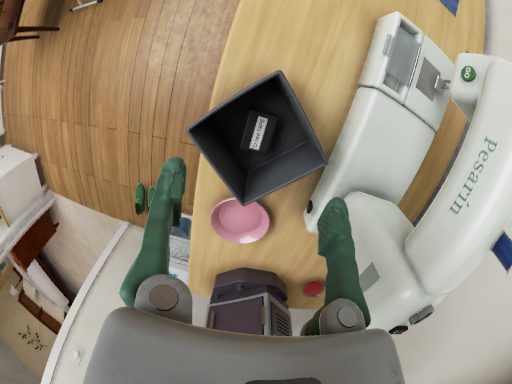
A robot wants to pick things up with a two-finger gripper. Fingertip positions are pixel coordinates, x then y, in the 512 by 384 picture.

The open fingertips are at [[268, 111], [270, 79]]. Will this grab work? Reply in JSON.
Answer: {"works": false, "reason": "too_narrow"}

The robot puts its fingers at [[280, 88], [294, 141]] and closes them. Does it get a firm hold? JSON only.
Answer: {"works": false, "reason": "too_narrow"}

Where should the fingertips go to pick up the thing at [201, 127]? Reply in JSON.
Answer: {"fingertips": [[223, 93], [250, 140]]}

